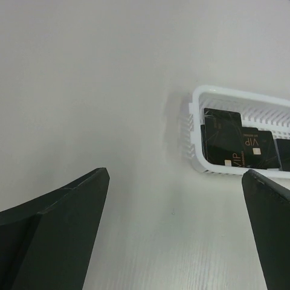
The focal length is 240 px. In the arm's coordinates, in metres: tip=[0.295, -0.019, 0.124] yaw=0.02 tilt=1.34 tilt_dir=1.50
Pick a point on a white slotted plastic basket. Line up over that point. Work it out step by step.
White slotted plastic basket: pixel (278, 101)
Going straight down, the gripper lands at: (140, 207)
Gap right in the image ≈ 0.164 m
Gap up in the image ≈ 0.138 m
Image right, in the arm's axes = (cos(yaw), sin(yaw)) = (cos(0.02), sin(0.02)) = (1.000, 0.020)
Image up, in the arm's axes = (-sin(yaw), cos(yaw)) = (-0.020, 1.000)
Move = gap right × image right + gap up × image up = 0.164 × (1.000, 0.020) + 0.138 × (-0.020, 1.000) = (0.161, 0.141) m
New position = tip + move = (0.295, -0.019) + (0.161, 0.141) = (0.456, 0.122) m
Distance to move = √(0.161² + 0.141²) = 0.214 m
Lined up before moving (within 0.02 m)? 0.214 ≥ 0.02, so no
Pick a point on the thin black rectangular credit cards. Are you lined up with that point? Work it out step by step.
Thin black rectangular credit cards: pixel (241, 142)
Going straight down, the gripper lands at: (140, 207)
Gap right in the image ≈ 0.124 m
Gap up in the image ≈ 0.089 m
Image right, in the arm's axes = (cos(yaw), sin(yaw)) = (cos(0.02), sin(0.02)) = (1.000, 0.020)
Image up, in the arm's axes = (-sin(yaw), cos(yaw)) = (-0.020, 1.000)
Move = gap right × image right + gap up × image up = 0.124 × (1.000, 0.020) + 0.089 × (-0.020, 1.000) = (0.122, 0.091) m
New position = tip + move = (0.295, -0.019) + (0.122, 0.091) = (0.417, 0.072) m
Distance to move = √(0.122² + 0.091²) = 0.152 m
Lined up (within 0.02 m)? 0.152 ≥ 0.02, so no
